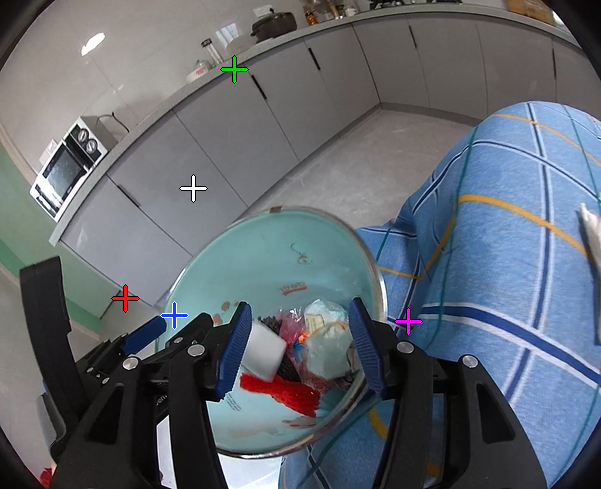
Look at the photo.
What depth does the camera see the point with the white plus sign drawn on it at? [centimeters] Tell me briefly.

About 97.4 cm.

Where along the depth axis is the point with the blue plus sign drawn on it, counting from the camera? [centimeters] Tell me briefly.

About 21.9 cm.

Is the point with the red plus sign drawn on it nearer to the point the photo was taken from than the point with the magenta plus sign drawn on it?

No.

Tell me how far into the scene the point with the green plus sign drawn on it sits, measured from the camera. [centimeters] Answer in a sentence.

That's 79.2 cm.

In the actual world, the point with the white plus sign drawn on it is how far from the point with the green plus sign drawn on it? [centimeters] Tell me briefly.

Straight line: 59.0 cm.

